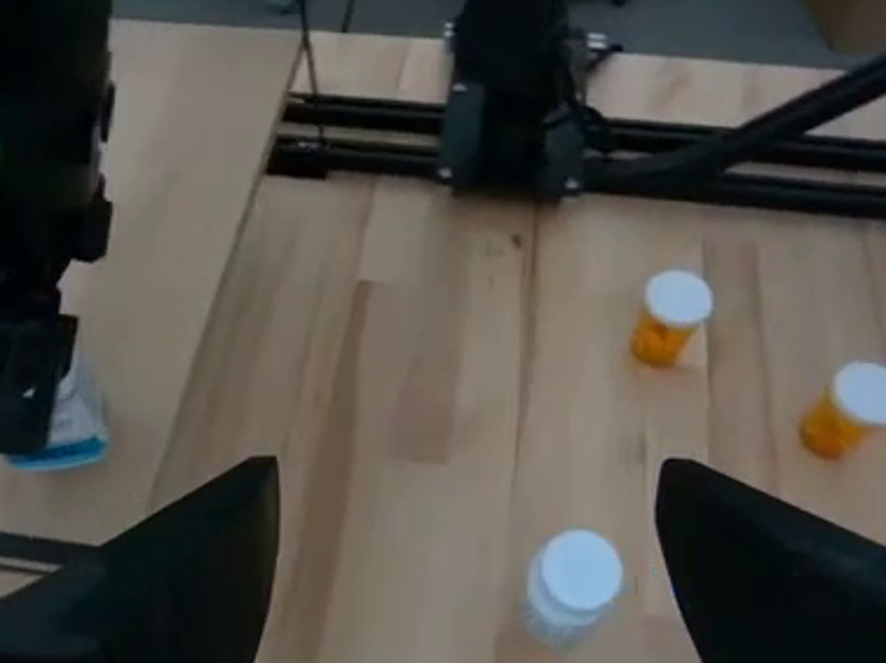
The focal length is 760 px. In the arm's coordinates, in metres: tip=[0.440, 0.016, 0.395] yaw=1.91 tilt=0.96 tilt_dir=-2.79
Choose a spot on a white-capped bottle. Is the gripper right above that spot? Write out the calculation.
White-capped bottle: at (76, 427)
Where the gripper would land: below the picture
Error right in the picture: about -0.165 m
Error up in the picture: about 0.123 m
Picture right, in the arm's axes = (cos(yaw), sin(yaw)) = (cos(1.91), sin(1.91)) = (-0.333, 0.943)
Picture up, in the arm's axes = (-sin(yaw), cos(yaw)) = (-0.943, -0.333)
Move = error right * picture right + error up * picture up = -0.165 * (-0.333, 0.943) + 0.123 * (-0.943, -0.333) = (-0.061, -0.197) m
Goal = tip + move = (0.440, 0.016) + (-0.061, -0.197) = (0.379, -0.181) m
Length of the move = sqrt((-0.061)^2 + (-0.197)^2) = 0.206 m
Lined up (within 0.02 m)? 0.206 >= 0.02, so no
